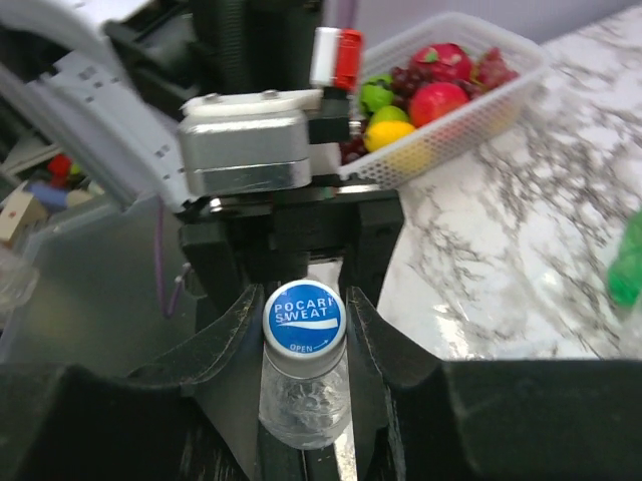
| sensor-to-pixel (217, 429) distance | 64 mm |
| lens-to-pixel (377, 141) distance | 526 mm |
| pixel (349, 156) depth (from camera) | 565 mm |
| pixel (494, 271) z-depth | 466 mm |
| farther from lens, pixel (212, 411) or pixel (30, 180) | pixel (30, 180) |
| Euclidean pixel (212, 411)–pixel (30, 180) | 2316 mm |
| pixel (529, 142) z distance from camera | 573 mm |
